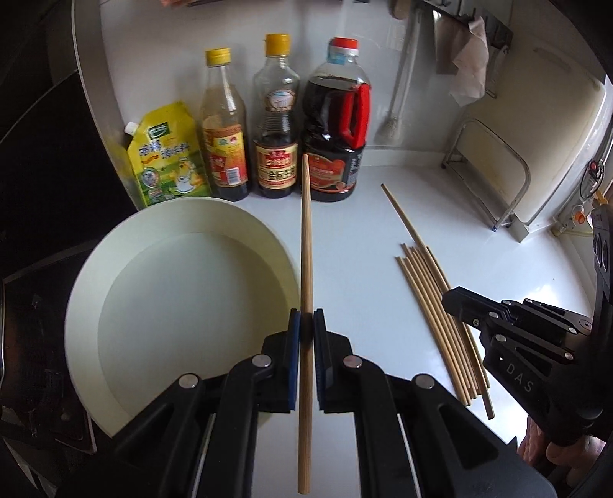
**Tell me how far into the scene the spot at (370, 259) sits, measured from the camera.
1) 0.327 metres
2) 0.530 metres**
1

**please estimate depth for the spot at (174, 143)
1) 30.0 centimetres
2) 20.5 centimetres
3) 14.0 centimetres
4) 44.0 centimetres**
1

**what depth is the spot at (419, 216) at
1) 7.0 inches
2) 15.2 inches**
2

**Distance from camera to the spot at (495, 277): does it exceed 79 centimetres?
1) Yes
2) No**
2

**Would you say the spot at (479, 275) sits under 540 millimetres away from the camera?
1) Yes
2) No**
1

